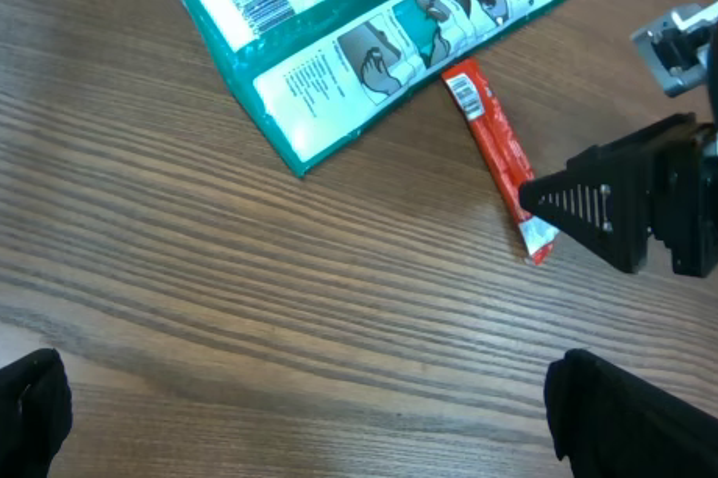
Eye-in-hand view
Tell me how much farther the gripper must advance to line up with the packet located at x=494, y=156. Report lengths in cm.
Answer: 26.7 centimeters
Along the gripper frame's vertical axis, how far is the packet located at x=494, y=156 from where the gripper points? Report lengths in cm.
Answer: 6.0 centimeters down
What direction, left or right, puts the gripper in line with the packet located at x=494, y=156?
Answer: right
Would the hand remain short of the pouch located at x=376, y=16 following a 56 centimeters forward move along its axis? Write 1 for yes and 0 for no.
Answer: 0
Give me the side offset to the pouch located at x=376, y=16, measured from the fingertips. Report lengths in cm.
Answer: 4.1 centimeters right
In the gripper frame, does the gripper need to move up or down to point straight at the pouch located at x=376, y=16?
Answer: up
